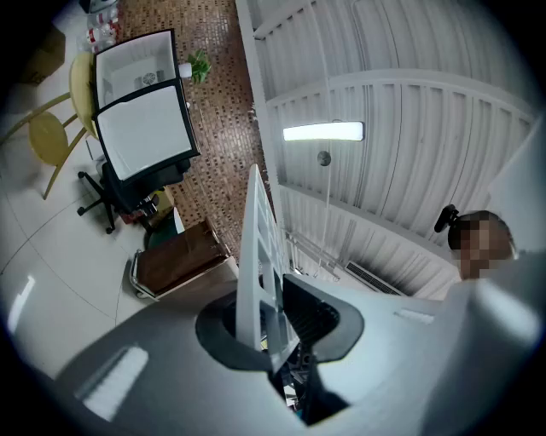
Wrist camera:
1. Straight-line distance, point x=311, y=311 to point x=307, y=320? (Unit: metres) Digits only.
0.012
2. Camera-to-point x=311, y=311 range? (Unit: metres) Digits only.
0.065
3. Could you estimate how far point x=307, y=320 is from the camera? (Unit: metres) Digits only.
0.069
